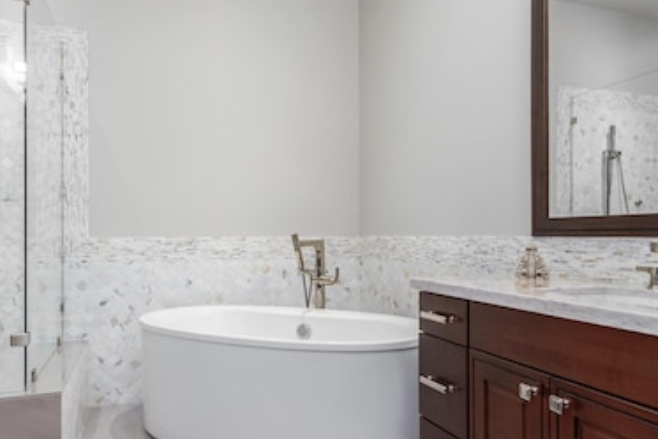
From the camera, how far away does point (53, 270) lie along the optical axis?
9.69ft

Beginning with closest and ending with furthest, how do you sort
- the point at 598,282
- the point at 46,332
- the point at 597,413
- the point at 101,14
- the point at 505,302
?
the point at 597,413, the point at 505,302, the point at 598,282, the point at 46,332, the point at 101,14

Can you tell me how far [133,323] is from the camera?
333 cm

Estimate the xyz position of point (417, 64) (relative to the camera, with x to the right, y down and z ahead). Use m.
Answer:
(0.48, -0.84, 3.15)

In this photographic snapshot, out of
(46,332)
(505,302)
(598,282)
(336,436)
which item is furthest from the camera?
(46,332)

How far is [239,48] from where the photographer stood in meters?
3.62

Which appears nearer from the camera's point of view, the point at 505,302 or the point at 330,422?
the point at 505,302

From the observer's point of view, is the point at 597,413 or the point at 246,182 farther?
the point at 246,182

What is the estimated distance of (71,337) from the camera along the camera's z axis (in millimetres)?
3176

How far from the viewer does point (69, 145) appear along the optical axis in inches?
127

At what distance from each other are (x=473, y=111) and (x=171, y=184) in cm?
182

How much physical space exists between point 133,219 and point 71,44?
1.04 metres

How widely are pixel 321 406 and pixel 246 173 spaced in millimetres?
1745

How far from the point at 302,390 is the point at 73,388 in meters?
1.08

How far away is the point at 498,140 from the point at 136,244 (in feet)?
6.93

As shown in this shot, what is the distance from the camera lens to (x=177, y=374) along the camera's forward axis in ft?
8.62

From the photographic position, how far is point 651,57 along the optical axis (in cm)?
183

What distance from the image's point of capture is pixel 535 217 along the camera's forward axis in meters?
2.24

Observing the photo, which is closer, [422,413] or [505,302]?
[505,302]

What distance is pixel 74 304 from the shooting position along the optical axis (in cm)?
321

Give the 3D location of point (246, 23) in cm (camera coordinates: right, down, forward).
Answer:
(-53, -123, 364)

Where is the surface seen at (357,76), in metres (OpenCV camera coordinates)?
(0.19, -0.96, 3.89)

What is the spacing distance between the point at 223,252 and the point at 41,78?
4.50ft
